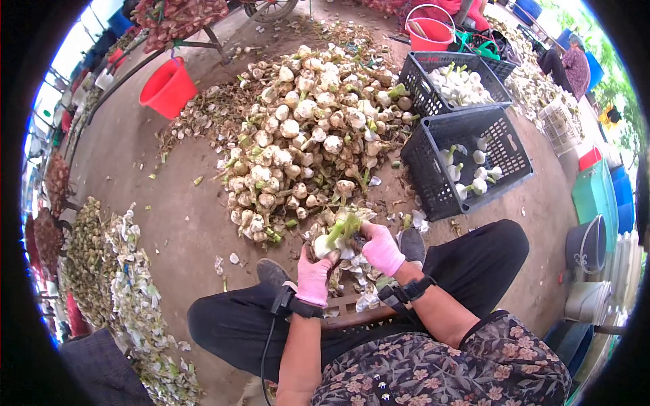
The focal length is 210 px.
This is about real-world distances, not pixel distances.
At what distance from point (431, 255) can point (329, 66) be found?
739mm

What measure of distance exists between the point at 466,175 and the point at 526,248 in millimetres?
517

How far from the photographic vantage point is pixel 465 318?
26.9 centimetres

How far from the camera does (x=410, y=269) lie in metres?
0.342

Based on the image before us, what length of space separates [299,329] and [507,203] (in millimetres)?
958

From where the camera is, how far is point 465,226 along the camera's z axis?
692 millimetres

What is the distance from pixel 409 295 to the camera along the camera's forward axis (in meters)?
0.334

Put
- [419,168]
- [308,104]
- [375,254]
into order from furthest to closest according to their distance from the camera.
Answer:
[419,168] → [308,104] → [375,254]

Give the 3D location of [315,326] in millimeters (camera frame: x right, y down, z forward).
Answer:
(-38, 228, 325)

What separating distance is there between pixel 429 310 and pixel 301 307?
230 millimetres

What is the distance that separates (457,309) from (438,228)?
1.522ft

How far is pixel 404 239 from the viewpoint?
0.663 meters

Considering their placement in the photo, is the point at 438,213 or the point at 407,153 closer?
the point at 438,213

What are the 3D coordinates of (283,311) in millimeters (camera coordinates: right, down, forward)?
(-98, 205, 336)

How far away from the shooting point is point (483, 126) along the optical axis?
671 mm

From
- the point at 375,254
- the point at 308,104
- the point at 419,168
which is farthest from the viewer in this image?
the point at 419,168

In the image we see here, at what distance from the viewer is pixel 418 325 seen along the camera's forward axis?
33.4cm

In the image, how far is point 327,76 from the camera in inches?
23.78

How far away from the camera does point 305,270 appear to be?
36.6 cm

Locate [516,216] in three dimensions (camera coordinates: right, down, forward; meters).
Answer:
(0.854, 0.079, 0.710)

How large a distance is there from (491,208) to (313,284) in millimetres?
805

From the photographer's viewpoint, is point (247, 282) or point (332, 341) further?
point (247, 282)

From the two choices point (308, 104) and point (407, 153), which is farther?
point (407, 153)
